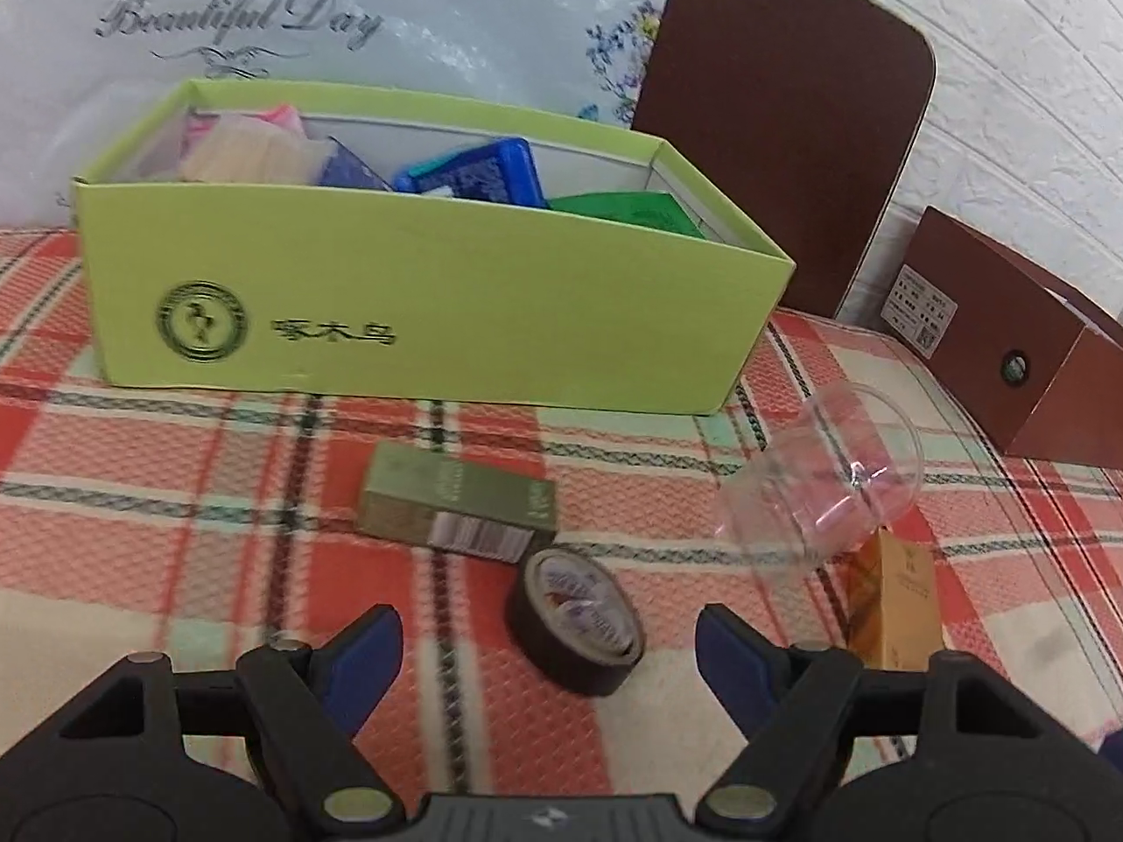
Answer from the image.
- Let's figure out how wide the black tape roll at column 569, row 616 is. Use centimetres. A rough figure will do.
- It's about 4 cm across.
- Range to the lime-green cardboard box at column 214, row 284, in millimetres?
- Around 201 mm.
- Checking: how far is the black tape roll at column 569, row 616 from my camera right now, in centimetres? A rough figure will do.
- Depth: 18 cm.
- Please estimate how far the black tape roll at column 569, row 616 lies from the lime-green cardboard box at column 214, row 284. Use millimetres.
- About 163 mm, straight-line.
